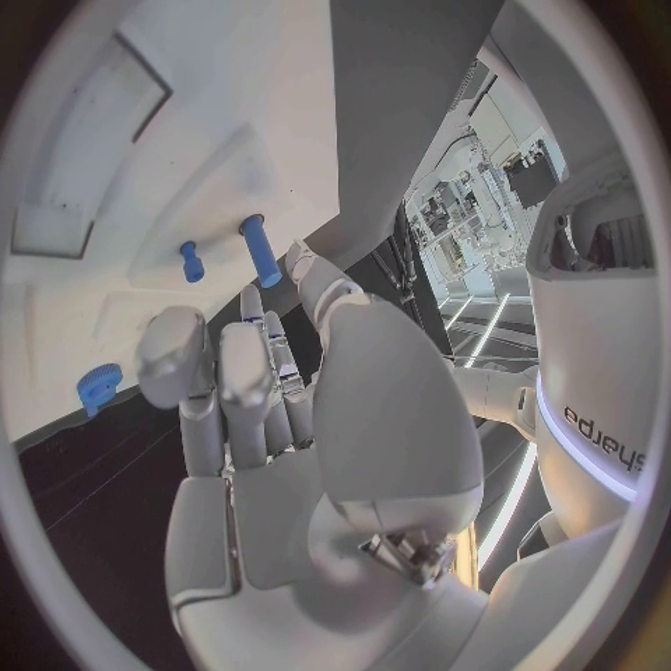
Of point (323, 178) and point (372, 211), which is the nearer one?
point (323, 178)

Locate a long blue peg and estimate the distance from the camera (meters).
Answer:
(262, 250), 0.124 meters

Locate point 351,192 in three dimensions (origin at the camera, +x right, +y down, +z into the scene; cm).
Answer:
(2.6, -13.1, 19.4)

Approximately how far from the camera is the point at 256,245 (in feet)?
0.405

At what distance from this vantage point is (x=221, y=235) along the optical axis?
0.393 feet

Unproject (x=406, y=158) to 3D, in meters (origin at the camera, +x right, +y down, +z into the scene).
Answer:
(0.094, -0.172, 0.183)

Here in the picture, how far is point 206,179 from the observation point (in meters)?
0.074

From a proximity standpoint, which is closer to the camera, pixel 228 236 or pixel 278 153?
pixel 278 153

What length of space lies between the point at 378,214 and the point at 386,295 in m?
0.362

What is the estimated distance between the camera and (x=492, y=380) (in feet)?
1.011

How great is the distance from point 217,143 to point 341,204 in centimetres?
16.8

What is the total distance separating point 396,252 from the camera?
26.39 inches

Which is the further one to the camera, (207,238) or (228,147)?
(207,238)

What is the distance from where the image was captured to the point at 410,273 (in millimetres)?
616

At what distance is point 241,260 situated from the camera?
0.170 metres

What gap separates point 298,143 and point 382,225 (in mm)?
374

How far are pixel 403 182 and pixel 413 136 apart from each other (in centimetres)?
10.8

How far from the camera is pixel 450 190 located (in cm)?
240.7
